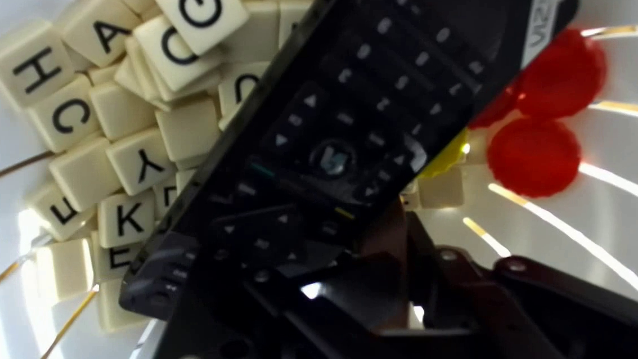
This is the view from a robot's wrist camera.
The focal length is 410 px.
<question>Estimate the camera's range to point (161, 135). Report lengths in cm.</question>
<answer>13.7 centimeters</answer>
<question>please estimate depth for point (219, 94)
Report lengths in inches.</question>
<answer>5.3 inches</answer>
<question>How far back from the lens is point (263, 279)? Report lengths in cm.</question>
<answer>11.2 centimeters</answer>
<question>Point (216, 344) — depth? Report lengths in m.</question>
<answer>0.088 meters</answer>
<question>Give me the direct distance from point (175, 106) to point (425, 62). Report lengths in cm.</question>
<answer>7.8 centimeters</answer>
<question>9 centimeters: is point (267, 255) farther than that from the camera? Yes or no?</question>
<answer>yes</answer>
